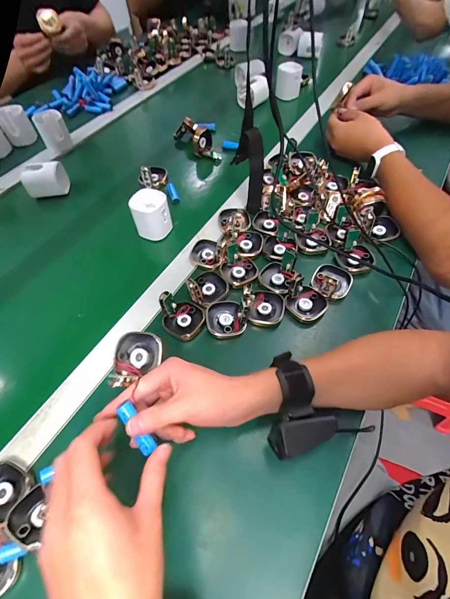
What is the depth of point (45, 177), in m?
0.548
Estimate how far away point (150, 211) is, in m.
0.470
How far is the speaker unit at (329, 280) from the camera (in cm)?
43.1
